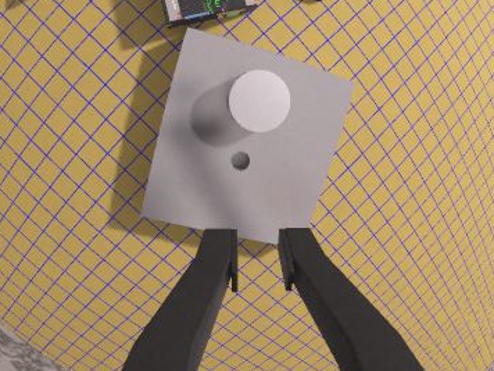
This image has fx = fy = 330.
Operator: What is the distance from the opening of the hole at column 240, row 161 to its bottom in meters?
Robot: 0.018 m.
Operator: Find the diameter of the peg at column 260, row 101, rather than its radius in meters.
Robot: 0.052 m.
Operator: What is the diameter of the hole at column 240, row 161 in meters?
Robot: 0.018 m.
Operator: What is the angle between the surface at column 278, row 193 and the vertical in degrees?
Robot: 90°.
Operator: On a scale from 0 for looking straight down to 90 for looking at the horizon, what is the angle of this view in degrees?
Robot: 20°.
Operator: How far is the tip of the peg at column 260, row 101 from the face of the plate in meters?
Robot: 0.020 m.
